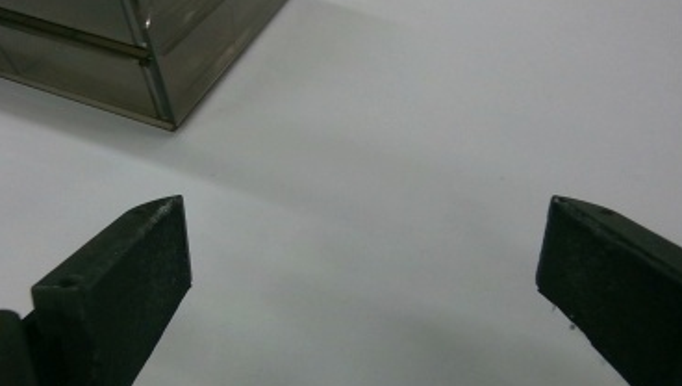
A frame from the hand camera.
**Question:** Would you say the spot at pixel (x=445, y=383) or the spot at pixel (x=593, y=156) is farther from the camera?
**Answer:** The spot at pixel (x=593, y=156)

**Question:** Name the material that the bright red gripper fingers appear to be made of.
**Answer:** The gripper fingers are not bright red but black or very dark, and their material can't be told for certain.

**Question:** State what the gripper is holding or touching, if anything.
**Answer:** The gripper is open and isn't holding anything between its fingers.

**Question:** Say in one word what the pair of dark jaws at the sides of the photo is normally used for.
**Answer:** Gripping

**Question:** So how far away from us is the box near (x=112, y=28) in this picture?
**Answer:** ~0.135 m

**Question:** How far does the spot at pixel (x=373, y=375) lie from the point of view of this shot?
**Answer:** ~0.117 m

